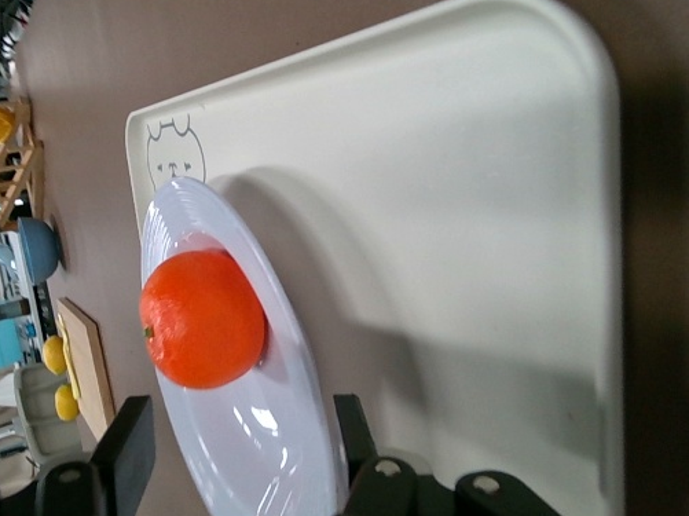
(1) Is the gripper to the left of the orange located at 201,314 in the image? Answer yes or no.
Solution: no
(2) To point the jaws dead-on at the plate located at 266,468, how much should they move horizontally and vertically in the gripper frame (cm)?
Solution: right by 0.6 cm, down by 9.2 cm
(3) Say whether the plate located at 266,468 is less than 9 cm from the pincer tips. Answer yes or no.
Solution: no
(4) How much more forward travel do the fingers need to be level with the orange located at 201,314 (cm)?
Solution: approx. 9.4 cm
